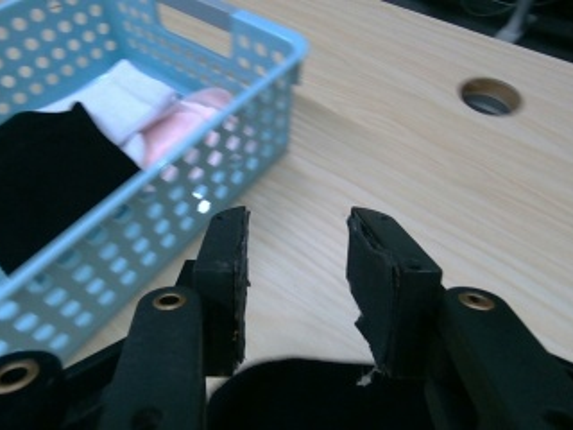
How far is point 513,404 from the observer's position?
5.0cm

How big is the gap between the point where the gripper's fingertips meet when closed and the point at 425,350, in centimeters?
4.6

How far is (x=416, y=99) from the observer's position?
0.328m

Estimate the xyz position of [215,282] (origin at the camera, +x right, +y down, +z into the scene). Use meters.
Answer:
(-0.014, 0.013, 0.075)

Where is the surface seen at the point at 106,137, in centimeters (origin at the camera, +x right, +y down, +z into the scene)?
(-11.7, -5.1, 24.5)

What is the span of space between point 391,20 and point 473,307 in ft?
1.298

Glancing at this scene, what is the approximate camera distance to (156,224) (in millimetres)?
202

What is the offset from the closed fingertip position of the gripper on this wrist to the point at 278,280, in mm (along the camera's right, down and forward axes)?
(-7, 31, 122)

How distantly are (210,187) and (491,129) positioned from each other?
223 mm

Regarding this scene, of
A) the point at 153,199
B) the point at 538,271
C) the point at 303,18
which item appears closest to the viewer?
the point at 153,199

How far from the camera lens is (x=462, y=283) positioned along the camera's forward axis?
9.25 inches

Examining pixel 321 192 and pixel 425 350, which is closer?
pixel 425 350

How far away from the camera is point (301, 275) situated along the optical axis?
0.236 meters

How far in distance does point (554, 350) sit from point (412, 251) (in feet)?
0.616

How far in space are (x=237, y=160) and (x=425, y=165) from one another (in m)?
0.139

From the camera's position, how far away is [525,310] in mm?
226

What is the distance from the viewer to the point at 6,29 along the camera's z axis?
26.6cm

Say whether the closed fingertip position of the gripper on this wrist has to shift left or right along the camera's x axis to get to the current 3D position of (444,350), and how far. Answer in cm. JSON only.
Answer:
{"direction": "right", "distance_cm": 2.6}

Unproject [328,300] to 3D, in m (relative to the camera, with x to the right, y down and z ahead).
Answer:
(0.024, 0.049, 0.228)

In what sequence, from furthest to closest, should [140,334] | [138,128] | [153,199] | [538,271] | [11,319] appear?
1. [138,128]
2. [538,271]
3. [153,199]
4. [11,319]
5. [140,334]

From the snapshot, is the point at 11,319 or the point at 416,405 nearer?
the point at 11,319

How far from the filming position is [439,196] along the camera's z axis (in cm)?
27.1

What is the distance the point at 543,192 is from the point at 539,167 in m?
0.023

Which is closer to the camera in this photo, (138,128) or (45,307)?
(45,307)

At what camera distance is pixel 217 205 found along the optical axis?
0.813ft

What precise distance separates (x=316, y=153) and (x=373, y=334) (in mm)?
219

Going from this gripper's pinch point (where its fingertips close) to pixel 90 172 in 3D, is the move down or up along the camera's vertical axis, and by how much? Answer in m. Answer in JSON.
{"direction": "up", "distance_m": 0.035}
